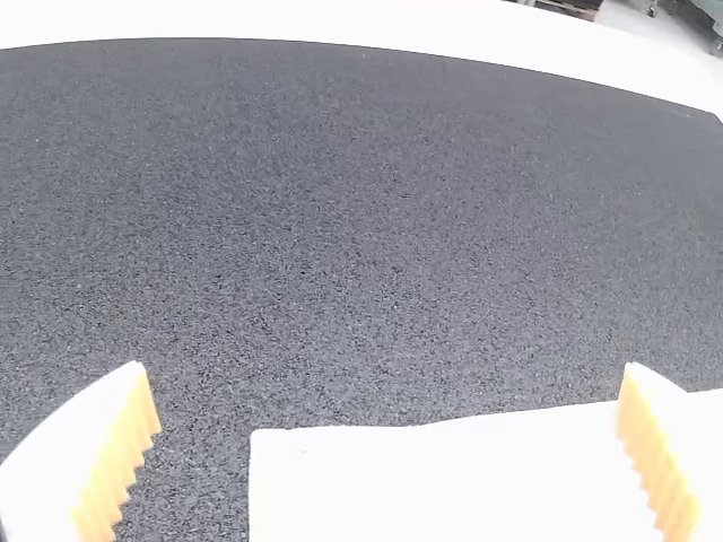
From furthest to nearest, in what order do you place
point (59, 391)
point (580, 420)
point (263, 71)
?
point (263, 71), point (580, 420), point (59, 391)

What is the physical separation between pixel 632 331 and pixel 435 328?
0.16 metres

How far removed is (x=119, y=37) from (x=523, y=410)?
521 mm

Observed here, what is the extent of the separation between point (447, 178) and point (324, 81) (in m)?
0.16

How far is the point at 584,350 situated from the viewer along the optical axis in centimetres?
41.0

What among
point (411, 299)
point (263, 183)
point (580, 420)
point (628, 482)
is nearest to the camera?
point (628, 482)

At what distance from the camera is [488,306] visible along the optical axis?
1.362 ft

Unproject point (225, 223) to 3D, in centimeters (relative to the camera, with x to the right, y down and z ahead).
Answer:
(-11.4, -4.0, 40.6)

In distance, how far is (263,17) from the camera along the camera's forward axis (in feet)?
2.06

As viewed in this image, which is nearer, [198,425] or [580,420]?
[198,425]

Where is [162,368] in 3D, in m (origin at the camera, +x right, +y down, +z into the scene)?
(-0.129, 0.048, 0.323)

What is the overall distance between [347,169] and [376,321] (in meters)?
0.14

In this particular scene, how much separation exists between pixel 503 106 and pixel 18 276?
1.568ft

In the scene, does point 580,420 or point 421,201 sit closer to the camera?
point 580,420

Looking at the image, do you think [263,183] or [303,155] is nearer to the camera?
[263,183]

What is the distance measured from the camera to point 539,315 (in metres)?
0.42

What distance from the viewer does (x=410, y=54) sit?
63.1cm

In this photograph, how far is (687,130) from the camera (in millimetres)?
712

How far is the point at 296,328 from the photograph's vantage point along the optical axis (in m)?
0.37

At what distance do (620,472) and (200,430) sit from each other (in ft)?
0.82

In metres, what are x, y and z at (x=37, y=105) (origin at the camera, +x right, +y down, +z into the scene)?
(-0.316, -0.157, 0.443)

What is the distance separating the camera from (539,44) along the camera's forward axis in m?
0.76

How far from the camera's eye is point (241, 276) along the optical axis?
14.99 inches
